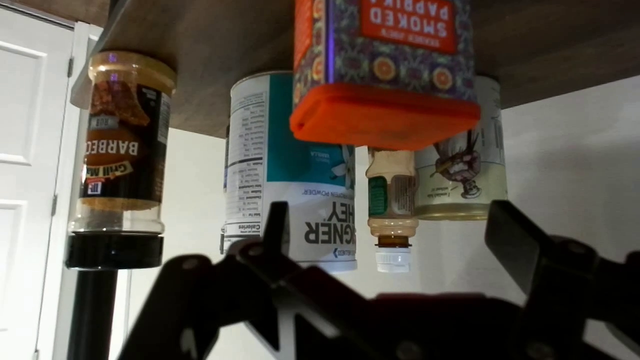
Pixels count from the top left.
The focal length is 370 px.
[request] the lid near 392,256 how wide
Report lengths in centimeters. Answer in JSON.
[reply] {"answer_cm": 2.8}
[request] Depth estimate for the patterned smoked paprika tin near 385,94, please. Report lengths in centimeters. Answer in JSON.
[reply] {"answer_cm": 11.9}
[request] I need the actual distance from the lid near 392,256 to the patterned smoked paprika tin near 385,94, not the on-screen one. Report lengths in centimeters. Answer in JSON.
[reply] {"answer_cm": 20.7}
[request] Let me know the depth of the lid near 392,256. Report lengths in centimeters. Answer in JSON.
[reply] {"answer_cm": 30.2}
